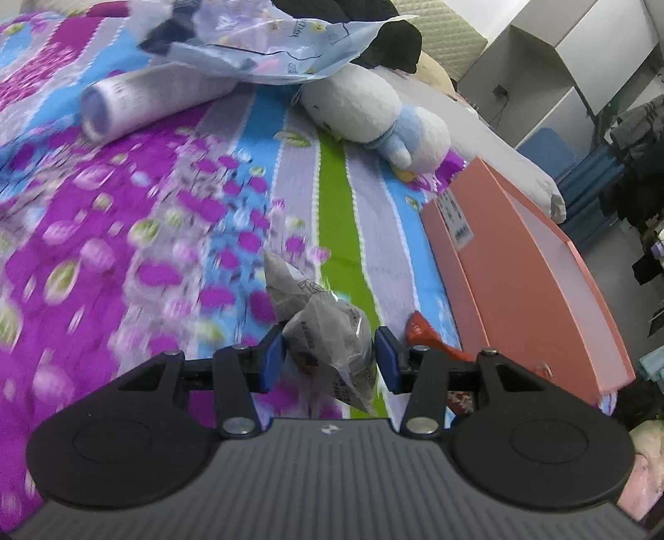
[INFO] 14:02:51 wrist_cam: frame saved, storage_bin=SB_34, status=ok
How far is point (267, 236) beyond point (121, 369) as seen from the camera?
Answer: About 12.3 cm.
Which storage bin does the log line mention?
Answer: The log line gives the storage bin as SB_34.
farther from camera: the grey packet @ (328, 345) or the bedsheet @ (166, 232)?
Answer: The bedsheet.
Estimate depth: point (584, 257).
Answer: About 189.1 cm.
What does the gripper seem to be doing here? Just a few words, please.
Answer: Picking up a crumpled plastic packet
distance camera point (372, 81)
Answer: About 34.4 cm.
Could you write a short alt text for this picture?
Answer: A black two-fingered gripper holds a crumpled grey plastic packet above a colourful bed, with a plush toy and a pinkish-orange box nearby.
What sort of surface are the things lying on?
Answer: They are lying on a bed covered with a bright sheet of purple, blue, green and grey stripes and floral patterns.
